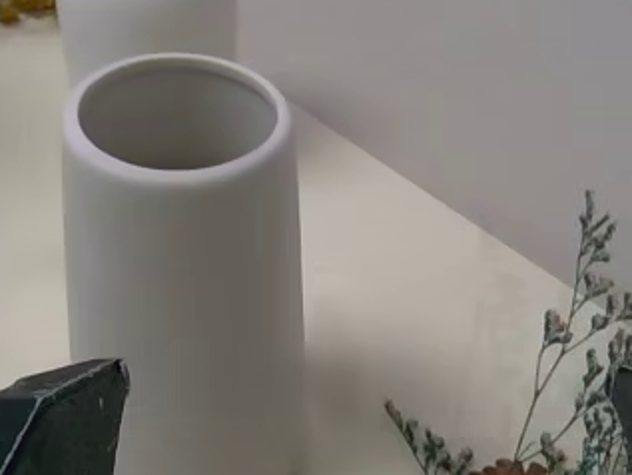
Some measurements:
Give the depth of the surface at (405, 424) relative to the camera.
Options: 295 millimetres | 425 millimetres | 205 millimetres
295 millimetres
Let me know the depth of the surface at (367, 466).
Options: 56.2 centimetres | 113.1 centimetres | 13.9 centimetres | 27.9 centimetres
27.9 centimetres
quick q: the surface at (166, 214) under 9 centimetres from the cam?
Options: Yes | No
No
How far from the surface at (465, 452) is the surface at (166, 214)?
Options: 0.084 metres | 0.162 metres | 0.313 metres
0.162 metres
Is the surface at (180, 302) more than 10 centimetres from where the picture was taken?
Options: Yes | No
Yes
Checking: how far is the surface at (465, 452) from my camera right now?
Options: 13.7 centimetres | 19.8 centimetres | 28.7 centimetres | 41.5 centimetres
28.7 centimetres
